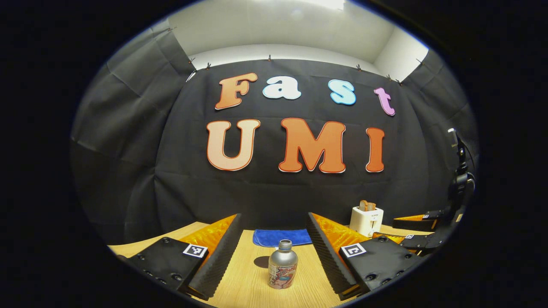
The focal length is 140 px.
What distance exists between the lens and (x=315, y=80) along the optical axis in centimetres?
78.6

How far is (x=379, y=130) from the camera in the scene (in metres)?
0.700

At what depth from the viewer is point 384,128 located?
69.3 centimetres

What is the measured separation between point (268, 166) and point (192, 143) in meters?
0.498

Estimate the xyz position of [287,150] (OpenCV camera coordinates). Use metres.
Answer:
(0.074, -0.039, 0.702)

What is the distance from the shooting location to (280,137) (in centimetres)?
72.4

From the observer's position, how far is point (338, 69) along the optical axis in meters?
0.795

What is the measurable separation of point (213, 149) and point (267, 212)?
497 millimetres

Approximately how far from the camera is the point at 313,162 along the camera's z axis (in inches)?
27.18

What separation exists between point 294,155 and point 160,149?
0.860m

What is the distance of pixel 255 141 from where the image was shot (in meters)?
0.726

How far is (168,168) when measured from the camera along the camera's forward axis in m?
0.680

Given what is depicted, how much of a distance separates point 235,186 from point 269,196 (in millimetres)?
192

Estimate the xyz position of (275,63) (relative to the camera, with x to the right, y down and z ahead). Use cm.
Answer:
(1.1, -82.3, 83.5)
